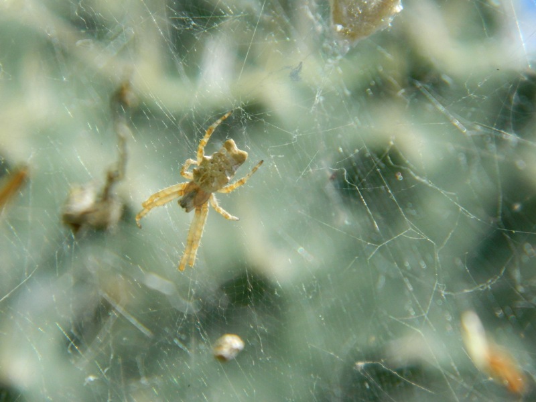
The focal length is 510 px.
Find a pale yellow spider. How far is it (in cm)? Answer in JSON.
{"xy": [202, 188], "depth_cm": 4.0}
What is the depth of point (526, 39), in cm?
4.6
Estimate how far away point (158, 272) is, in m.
0.042
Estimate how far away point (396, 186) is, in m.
0.049
